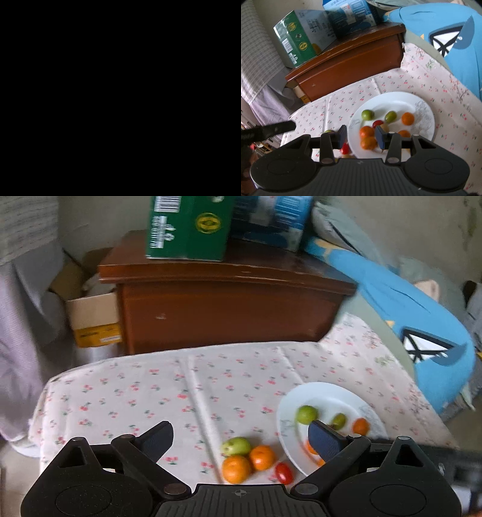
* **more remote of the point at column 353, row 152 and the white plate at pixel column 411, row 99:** The white plate at pixel column 411, row 99
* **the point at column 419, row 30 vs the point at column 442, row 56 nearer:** The point at column 442, row 56
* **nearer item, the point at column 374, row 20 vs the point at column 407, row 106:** The point at column 407, row 106
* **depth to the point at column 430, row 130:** 7.4 in
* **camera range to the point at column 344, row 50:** 13.4 in
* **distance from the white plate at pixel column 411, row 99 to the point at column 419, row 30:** 7.4 in
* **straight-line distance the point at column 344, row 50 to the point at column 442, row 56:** 11.3 in
